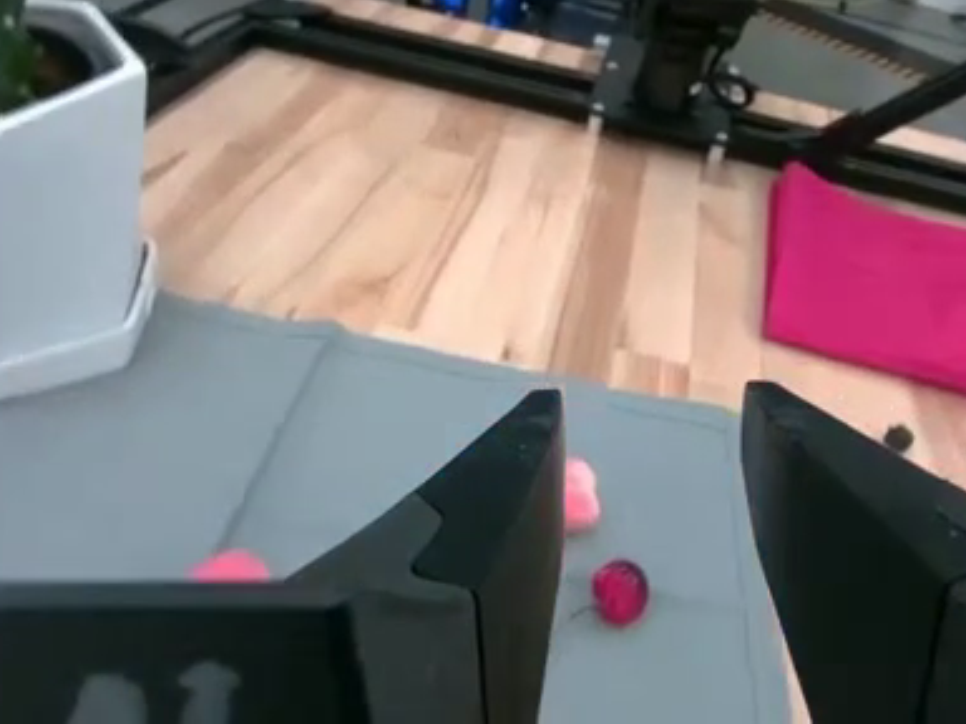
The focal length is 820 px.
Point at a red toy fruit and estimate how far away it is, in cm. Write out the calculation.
Location: (620, 584)
Opposite edges: (620, 561), (620, 627)
Size in pixels = 627 - 561 = 66 px
Actual size ≈ 2.5 cm
Depth = focal length * actual size / size in pixels = 820 * 2.5 / 66 = 31.1 cm
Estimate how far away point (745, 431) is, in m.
0.106
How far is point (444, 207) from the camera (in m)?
0.562
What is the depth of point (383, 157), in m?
0.605
